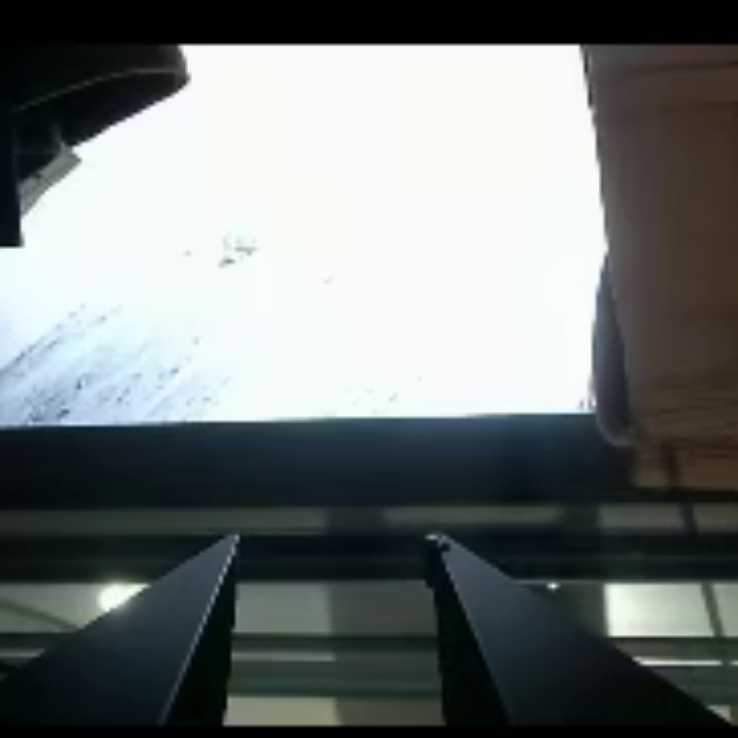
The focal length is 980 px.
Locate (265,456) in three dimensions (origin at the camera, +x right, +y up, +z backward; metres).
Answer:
(-0.044, -0.037, -0.409)

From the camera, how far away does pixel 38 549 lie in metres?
0.44

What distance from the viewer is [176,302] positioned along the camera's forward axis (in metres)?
0.40

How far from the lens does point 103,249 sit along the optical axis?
1.308ft

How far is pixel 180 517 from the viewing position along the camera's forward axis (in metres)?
0.42

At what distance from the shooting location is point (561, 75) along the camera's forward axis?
0.36 metres

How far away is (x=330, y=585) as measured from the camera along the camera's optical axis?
41.5 cm

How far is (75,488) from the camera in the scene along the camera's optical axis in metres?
0.43

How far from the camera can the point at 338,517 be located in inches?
16.11

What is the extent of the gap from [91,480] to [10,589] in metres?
0.07

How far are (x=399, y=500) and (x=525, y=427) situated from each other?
60mm

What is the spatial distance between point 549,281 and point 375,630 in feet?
0.54

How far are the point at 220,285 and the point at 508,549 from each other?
15.9cm

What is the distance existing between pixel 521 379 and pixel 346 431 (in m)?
0.07

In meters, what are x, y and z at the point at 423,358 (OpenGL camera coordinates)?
(0.021, 0.004, -0.388)

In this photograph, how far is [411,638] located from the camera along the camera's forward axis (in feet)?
1.36

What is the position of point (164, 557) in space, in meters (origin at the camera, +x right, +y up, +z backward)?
(-0.091, -0.084, -0.426)

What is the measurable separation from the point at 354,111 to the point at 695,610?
0.24 metres
